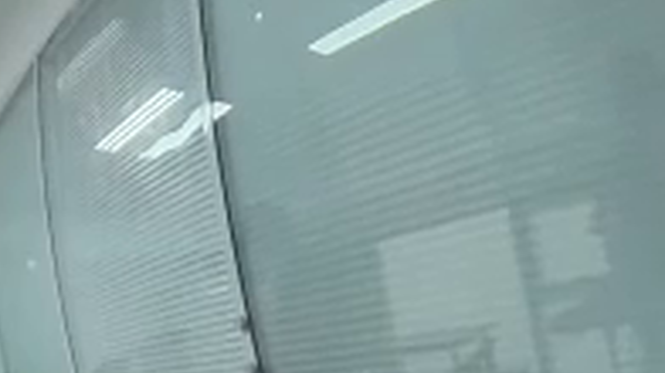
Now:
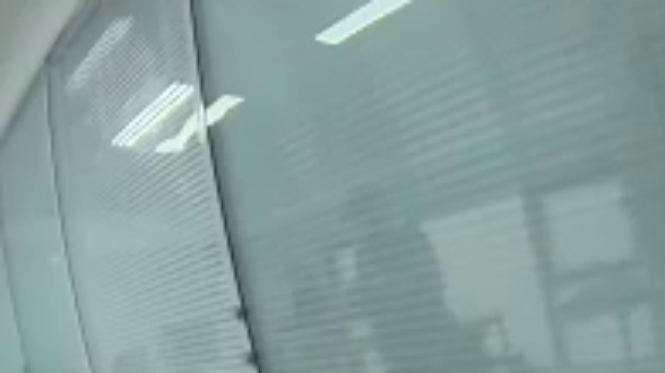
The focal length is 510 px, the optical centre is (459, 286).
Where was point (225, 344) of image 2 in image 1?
[222, 356]
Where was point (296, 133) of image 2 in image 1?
[304, 142]
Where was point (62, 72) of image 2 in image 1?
[54, 72]
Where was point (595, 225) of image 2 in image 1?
[605, 239]
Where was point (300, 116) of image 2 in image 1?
[308, 125]
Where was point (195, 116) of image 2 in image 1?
[189, 122]
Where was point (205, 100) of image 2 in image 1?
[205, 104]
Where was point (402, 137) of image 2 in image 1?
[416, 148]
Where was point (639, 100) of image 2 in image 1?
[661, 119]
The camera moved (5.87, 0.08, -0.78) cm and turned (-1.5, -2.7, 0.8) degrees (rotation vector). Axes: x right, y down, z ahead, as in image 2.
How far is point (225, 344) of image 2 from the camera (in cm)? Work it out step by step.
Same point in image 1: (222, 356)
Lens distortion: too large to triangulate
Depth by eye ≈ 113.7 cm
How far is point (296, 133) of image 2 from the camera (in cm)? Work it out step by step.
Same point in image 1: (304, 142)
Lens distortion: too large to triangulate
Depth by eye ≈ 92.8 cm
